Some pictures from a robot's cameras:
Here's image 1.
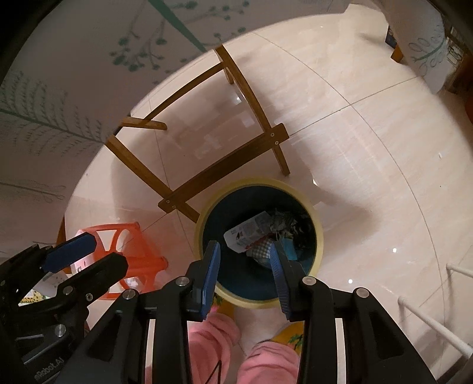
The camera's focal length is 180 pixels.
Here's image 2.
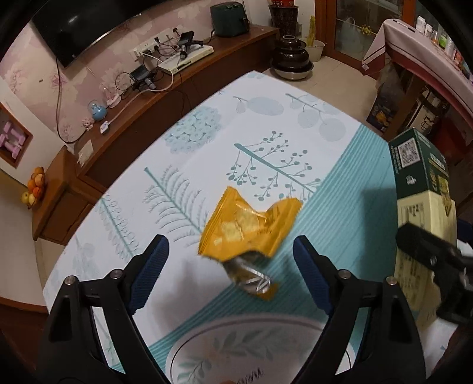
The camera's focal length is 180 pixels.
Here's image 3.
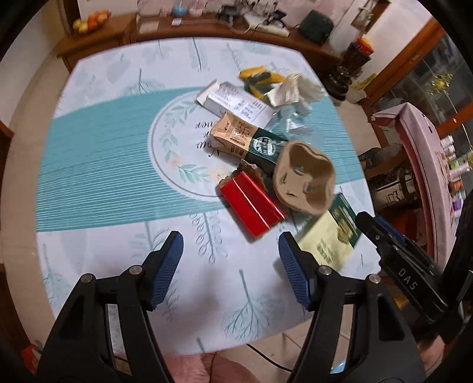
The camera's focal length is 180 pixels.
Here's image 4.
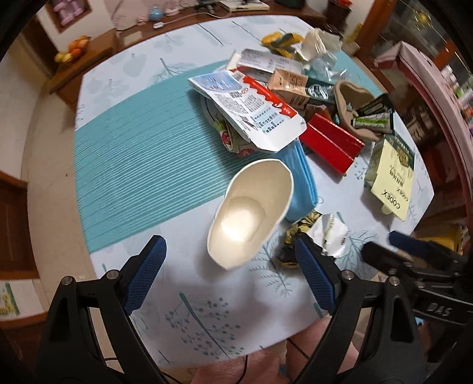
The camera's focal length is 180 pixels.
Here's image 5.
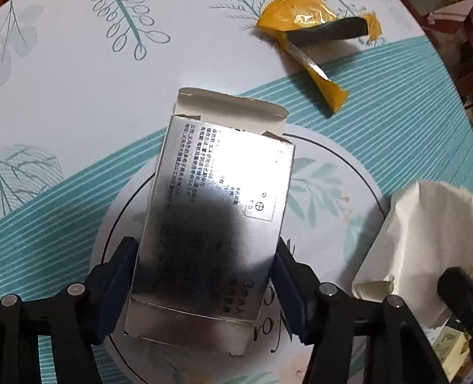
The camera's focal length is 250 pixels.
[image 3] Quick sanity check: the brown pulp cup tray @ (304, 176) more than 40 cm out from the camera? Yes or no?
no

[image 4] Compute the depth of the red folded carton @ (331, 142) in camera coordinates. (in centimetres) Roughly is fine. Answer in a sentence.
The red folded carton @ (331, 142) appears at a camera distance of 20 cm.

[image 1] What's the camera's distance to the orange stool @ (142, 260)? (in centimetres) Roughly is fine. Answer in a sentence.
The orange stool @ (142, 260) has a depth from the camera of 63 cm.

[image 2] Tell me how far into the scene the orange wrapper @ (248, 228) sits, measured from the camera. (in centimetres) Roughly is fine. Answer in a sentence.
The orange wrapper @ (248, 228) is at a depth of 16 cm.

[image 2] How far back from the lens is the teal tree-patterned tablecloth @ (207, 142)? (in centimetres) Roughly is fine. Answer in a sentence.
The teal tree-patterned tablecloth @ (207, 142) is at a depth of 23 cm.

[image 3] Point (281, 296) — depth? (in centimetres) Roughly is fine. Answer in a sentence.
Looking through the camera, point (281, 296) is about 23 cm away.

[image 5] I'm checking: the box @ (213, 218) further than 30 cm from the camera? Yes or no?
no

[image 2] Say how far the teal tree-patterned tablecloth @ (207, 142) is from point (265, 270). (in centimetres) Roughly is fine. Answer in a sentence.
A string stretched from the teal tree-patterned tablecloth @ (207, 142) to point (265, 270) would measure 17 cm.

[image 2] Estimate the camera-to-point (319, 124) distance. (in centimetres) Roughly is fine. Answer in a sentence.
Point (319, 124) lies at roughly 21 cm from the camera.

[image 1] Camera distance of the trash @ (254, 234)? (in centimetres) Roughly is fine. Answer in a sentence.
The z-distance from the camera to the trash @ (254, 234) is 52 cm.

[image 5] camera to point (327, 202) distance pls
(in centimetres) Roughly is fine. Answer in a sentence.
The range from the camera to point (327, 202) is 15 cm.

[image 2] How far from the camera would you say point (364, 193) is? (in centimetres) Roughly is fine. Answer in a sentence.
Looking through the camera, point (364, 193) is about 16 cm away.

